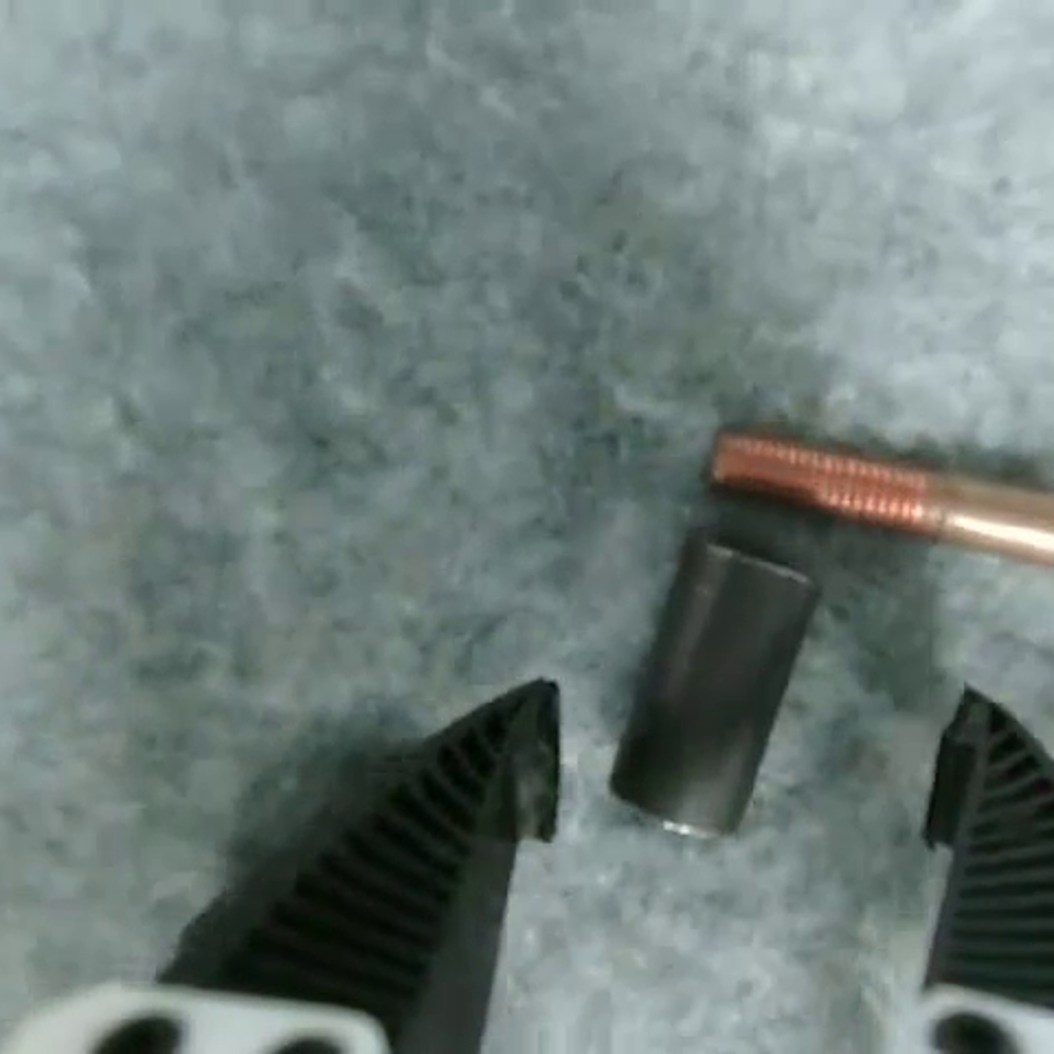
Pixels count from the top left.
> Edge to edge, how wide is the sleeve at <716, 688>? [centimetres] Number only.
2
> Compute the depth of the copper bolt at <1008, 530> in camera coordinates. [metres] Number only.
0.12
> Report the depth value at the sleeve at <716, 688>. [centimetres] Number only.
12
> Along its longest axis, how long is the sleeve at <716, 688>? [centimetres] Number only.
3
